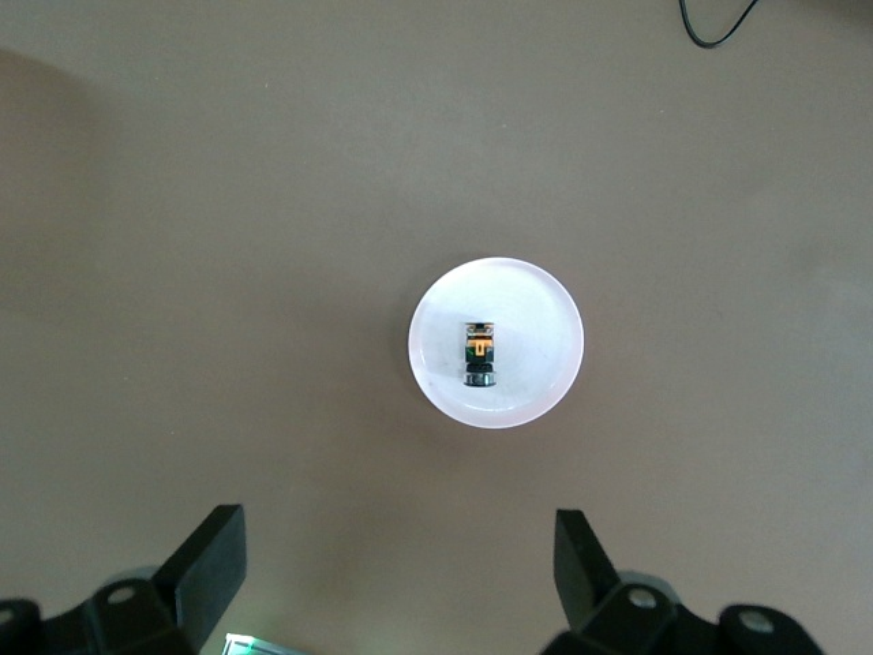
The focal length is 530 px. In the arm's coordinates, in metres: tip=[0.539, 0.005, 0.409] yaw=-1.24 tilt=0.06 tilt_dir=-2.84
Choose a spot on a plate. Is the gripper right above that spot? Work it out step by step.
Plate: at (505, 292)
Spot straight below the gripper: (426, 319)
Gap right in the image ≈ 0.085 m
Gap up in the image ≈ 0.028 m
Image right, in the arm's axes = (cos(yaw), sin(yaw)) = (cos(-1.24), sin(-1.24)) = (0.325, -0.946)
Image up, in the arm's axes = (-sin(yaw), cos(yaw)) = (0.946, 0.325)
Move = gap right × image right + gap up × image up = 0.085 × (0.325, -0.946) + 0.028 × (0.946, 0.325) = (0.054, -0.071) m
New position = tip + move = (0.539, 0.005) + (0.054, -0.071) = (0.593, -0.066) m
Length of the move = √(0.054² + (-0.071)²) = 0.089 m
Lined up (within 0.02 m)? 0.089 ≥ 0.02, so no
